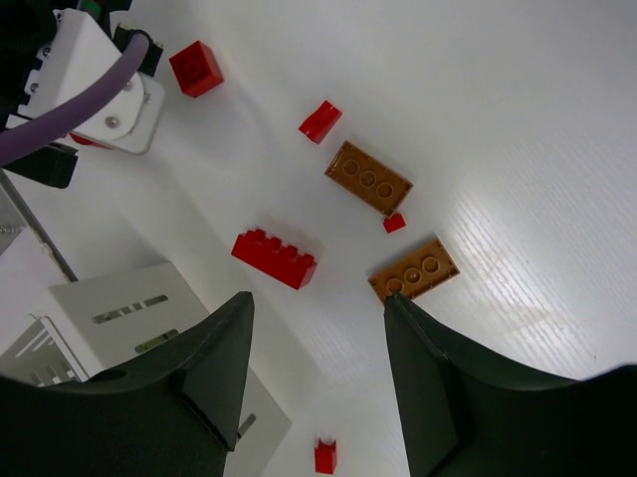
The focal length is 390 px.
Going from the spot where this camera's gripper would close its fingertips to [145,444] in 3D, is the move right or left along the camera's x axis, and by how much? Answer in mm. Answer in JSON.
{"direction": "left", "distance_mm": 25}

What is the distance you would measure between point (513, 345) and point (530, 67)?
206 millimetres

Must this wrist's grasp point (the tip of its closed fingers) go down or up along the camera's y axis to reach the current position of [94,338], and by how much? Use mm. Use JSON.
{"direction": "down", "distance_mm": 40}

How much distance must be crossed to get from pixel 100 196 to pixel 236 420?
1.125ft

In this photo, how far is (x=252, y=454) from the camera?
0.953 ft

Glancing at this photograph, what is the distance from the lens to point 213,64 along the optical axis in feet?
1.07

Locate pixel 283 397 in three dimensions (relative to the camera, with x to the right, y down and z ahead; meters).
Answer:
(-0.039, 0.139, 0.353)

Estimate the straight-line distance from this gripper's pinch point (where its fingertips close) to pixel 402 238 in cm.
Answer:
17.7

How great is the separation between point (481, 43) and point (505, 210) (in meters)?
0.12

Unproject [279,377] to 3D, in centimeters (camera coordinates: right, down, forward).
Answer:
(-4.2, 12.1, 35.2)

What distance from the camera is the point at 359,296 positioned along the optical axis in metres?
0.33

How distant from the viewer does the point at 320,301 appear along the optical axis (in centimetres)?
33.5

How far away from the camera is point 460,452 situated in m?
0.07

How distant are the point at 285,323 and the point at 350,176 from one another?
0.460 ft

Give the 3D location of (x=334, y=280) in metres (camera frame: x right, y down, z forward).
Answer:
(0.008, 0.032, 0.330)

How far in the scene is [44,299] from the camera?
9.73 inches

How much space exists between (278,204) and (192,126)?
0.351ft

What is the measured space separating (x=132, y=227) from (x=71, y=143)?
10.8 cm

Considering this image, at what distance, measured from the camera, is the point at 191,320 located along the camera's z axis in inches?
13.27

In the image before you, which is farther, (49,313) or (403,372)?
(49,313)

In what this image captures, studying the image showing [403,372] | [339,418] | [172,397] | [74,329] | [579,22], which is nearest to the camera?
[172,397]

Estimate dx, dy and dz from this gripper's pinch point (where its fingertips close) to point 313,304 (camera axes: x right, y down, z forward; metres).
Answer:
(-0.008, 0.031, 0.188)

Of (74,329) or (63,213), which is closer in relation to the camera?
(74,329)

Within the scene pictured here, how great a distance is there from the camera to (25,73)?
208 millimetres

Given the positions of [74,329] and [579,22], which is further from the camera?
[579,22]

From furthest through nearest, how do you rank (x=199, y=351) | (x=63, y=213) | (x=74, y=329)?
(x=63, y=213), (x=74, y=329), (x=199, y=351)

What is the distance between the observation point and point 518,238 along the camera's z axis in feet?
0.95
